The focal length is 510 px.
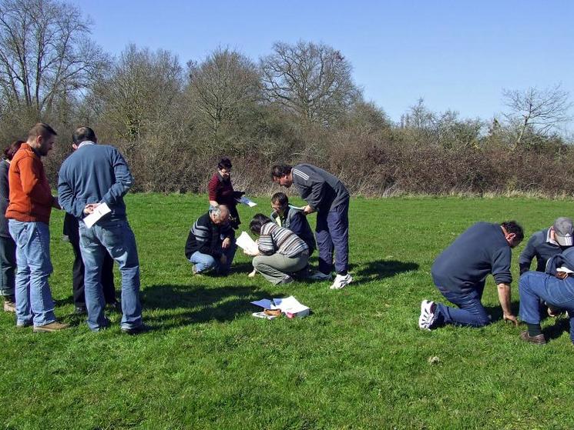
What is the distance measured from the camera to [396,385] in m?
4.21

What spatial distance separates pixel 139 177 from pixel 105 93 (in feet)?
24.9

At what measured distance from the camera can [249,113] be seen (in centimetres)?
2920

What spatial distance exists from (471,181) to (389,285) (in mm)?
21275

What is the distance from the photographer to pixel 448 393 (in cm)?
407

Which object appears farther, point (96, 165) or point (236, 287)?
point (236, 287)

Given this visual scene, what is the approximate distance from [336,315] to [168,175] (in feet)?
61.2

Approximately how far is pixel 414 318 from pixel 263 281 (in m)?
2.45

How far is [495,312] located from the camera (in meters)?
6.22

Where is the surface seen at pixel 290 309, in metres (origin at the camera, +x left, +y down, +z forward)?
(-0.05, 1.12, 5.98)

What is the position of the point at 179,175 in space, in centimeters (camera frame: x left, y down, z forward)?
(501, -184, 2364)

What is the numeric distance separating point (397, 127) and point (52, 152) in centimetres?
2040

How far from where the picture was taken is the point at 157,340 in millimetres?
5035

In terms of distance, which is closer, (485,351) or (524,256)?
(485,351)

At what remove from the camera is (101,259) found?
5.14m

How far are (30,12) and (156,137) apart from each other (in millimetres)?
13885

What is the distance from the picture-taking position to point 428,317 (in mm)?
5496

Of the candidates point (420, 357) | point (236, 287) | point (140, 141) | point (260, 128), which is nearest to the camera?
point (420, 357)

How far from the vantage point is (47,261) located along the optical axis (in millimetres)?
5293

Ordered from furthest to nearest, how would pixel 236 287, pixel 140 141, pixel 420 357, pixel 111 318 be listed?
pixel 140 141
pixel 236 287
pixel 111 318
pixel 420 357

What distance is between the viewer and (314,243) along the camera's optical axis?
857cm

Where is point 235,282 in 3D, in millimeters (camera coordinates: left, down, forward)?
(764, 1003, 7473)

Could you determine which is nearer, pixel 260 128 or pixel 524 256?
pixel 524 256
